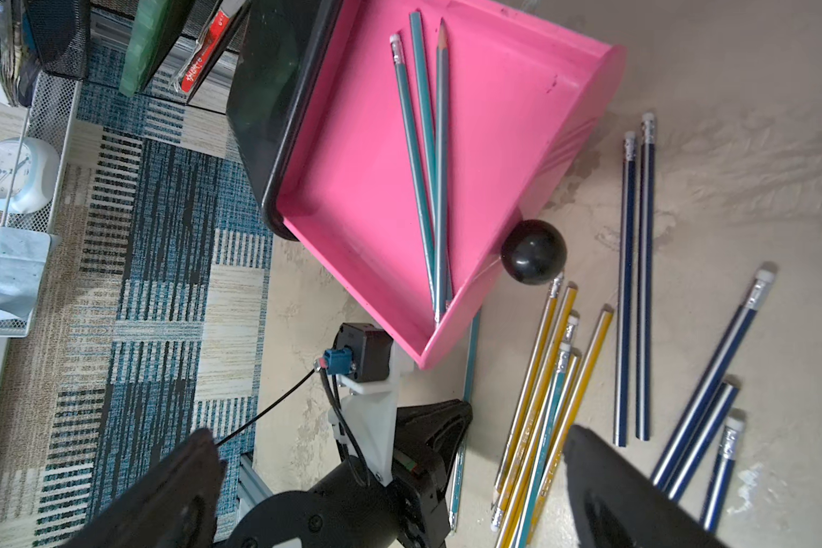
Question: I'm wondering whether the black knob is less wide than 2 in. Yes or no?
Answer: yes

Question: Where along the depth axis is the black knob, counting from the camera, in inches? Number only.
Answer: 6.9

